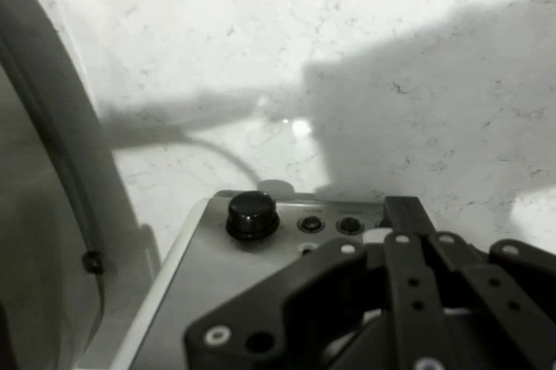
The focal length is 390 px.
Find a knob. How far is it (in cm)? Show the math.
Position in the image: (251, 214)
Edge pixels: (228, 215), (278, 215)
Apparent size = 278 - 228 = 50 px
Real size ~ 2.7 cm
Depth = focal length * real size / apparent size = 390 * 2.7 / 50 = 21.1 cm
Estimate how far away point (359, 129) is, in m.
0.242
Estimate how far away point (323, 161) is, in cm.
25.6
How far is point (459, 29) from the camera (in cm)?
20.8
